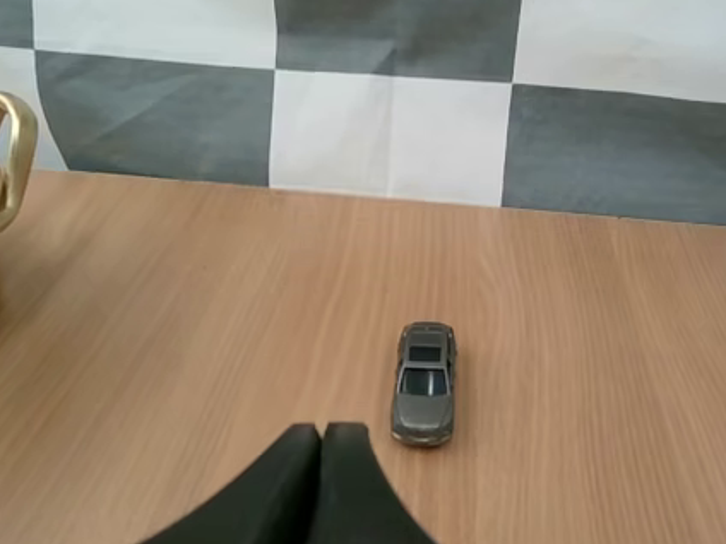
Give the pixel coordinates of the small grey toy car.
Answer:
[425,384]

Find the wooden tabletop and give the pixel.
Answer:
(708, 419)

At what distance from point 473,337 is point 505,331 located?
1.8 cm

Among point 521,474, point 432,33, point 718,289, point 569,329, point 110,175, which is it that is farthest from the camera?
point 110,175

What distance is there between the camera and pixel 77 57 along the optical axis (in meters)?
0.45

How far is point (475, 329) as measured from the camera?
336mm

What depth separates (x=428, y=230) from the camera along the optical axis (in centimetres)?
41.4

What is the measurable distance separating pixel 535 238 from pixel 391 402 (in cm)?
16.5

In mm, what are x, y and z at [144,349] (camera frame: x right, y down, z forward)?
(-104, 37, 322)

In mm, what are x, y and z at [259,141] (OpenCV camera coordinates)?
(-69, -88, 449)

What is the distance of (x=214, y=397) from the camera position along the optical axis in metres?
0.30

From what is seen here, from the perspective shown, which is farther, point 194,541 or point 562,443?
point 562,443

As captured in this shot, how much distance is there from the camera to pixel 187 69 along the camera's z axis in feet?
1.46

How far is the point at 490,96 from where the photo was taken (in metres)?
0.42

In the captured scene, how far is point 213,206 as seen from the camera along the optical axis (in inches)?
17.12

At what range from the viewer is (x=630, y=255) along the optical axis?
0.39m

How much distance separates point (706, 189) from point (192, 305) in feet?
1.06

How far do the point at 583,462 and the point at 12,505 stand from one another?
22.1cm

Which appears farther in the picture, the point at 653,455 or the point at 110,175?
the point at 110,175
